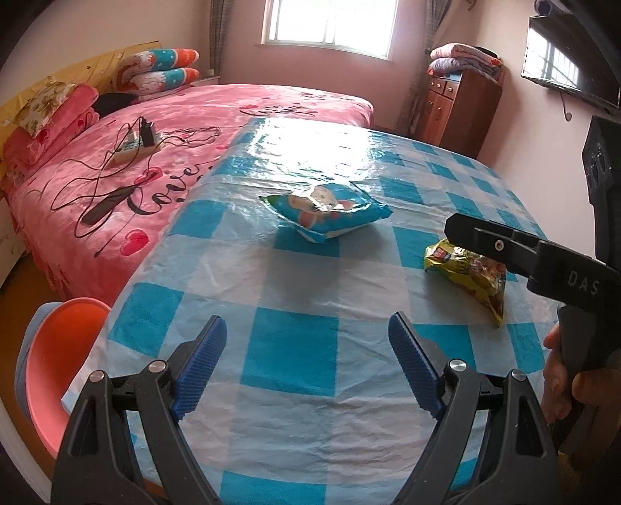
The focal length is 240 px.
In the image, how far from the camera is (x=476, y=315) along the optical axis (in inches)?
6.53

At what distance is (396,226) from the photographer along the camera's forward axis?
235 millimetres

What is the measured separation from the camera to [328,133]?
411 millimetres

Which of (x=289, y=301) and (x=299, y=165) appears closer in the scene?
(x=289, y=301)

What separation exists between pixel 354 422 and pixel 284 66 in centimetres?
288.6

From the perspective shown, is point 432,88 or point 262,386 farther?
point 432,88

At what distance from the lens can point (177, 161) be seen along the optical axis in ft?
1.643

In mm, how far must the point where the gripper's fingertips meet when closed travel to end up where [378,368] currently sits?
60

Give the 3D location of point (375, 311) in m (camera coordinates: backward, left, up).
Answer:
(-0.164, -0.050, -0.042)

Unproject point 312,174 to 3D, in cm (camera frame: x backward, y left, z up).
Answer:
(-29.0, -0.7, 10.1)

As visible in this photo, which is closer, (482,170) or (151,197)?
(151,197)

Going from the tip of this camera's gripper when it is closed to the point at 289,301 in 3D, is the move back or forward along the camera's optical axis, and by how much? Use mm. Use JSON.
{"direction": "forward", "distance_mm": 33}

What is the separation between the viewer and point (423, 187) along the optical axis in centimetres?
30.6

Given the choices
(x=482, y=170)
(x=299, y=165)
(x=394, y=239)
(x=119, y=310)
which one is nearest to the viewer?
(x=119, y=310)

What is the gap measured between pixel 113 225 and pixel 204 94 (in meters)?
1.290

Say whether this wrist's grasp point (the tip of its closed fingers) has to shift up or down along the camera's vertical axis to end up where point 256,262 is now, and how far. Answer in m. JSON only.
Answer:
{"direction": "up", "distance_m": 0.028}

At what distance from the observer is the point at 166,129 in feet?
2.191

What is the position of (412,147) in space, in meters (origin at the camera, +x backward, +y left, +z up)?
(-0.430, -0.221, 0.224)

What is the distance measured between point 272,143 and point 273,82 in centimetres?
253.3

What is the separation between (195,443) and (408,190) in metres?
0.342

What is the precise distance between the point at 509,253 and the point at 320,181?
9.04 inches

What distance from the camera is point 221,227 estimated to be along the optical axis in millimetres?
208

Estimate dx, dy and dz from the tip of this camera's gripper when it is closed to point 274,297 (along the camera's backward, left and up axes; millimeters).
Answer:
(-34, 23, 4)

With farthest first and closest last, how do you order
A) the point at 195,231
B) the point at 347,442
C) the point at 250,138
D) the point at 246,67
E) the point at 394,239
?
the point at 246,67
the point at 250,138
the point at 394,239
the point at 195,231
the point at 347,442

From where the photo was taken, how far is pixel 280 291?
0.169 meters

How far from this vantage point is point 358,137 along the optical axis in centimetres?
41.7

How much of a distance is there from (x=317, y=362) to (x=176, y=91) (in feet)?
6.923
